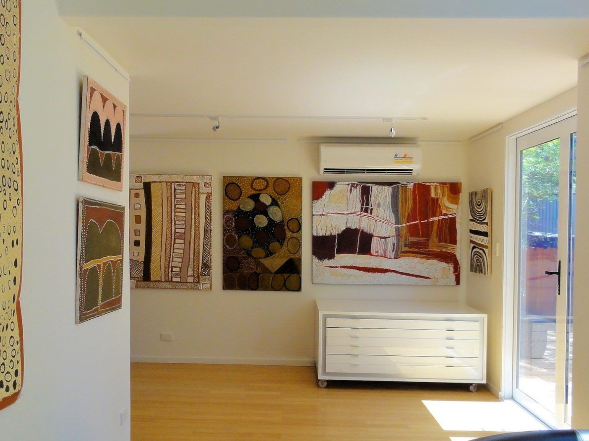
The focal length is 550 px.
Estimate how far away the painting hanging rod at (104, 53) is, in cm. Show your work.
Opposite edges: (76, 29), (129, 78)
Physical size: about 35.6 cm
Size in the image = sqrt((129 - 76)^2 + (78 - 29)^2) = 72 px
Distance from the camera = focal length * physical size / size in the image = 550 * 35.6 / 72 = 271.9 cm
